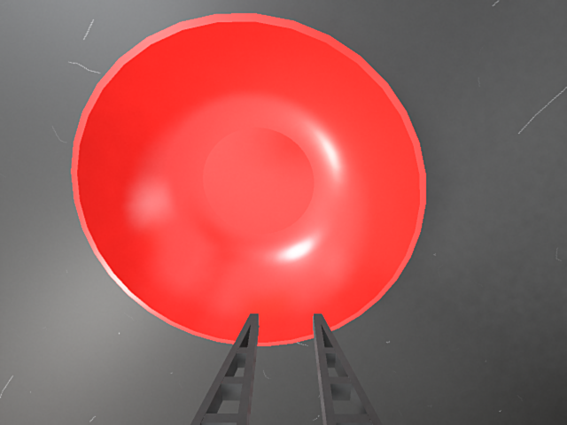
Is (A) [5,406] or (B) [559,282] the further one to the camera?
(A) [5,406]

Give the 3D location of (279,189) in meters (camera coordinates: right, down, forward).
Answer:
(-0.003, -0.016, 0.226)

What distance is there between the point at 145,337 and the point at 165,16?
0.264 metres

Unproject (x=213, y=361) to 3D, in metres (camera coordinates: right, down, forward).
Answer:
(-0.068, 0.144, 0.303)

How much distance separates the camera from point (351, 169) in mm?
207

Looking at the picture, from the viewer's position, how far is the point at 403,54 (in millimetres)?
193

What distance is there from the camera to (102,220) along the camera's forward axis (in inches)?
7.47

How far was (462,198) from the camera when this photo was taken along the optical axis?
0.228 metres

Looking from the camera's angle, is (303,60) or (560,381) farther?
(560,381)

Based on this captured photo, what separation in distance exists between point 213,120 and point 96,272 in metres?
0.169

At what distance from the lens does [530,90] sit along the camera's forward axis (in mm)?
198

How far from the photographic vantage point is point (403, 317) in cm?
27.3

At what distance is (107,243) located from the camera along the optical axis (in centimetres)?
19.3

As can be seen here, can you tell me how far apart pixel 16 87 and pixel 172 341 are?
23.3 centimetres

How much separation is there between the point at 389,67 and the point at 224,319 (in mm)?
199

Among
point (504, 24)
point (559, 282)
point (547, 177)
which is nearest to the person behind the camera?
point (504, 24)

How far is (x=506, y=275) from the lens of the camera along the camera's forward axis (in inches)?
9.96
